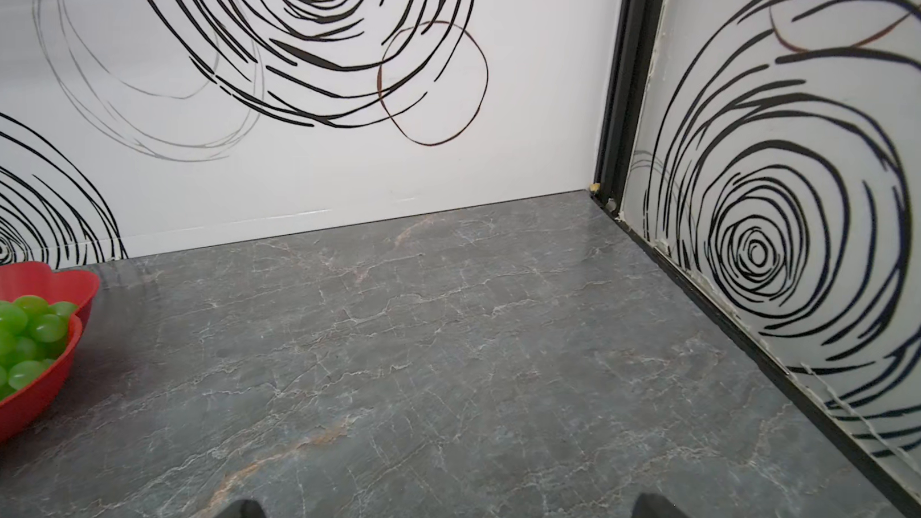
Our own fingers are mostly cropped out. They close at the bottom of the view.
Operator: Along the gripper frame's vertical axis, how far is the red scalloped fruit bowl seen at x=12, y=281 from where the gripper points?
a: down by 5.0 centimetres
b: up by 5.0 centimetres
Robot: a
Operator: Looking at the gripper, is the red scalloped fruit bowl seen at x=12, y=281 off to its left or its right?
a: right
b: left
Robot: b
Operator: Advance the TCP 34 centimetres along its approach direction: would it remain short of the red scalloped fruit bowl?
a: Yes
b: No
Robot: b
